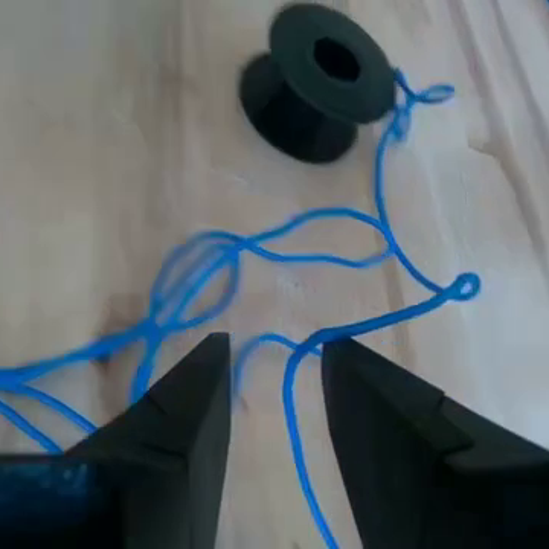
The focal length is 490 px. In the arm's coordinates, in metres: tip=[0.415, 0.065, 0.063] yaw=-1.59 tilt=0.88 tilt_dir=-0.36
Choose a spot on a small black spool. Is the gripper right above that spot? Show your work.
Small black spool: at (317, 84)
Where the gripper would land: (188, 407)
Error right in the image: about 0.040 m
Error up in the image: about 0.132 m
Image right, in the arm's axes = (cos(yaw), sin(yaw)) = (cos(-1.59), sin(-1.59)) = (-0.019, -1.000)
Image up, in the arm's axes = (-sin(yaw), cos(yaw)) = (1.000, -0.019)
Move = error right * image right + error up * image up = 0.040 * (-0.019, -1.000) + 0.132 * (1.000, -0.019) = (0.131, -0.043) m
Goal = tip + move = (0.415, 0.065) + (0.131, -0.043) = (0.546, 0.022) m
Distance to move = sqrt(0.131^2 + (-0.043)^2) = 0.138 m
Lined up (within 0.02 m)? 0.138 >= 0.02, so no
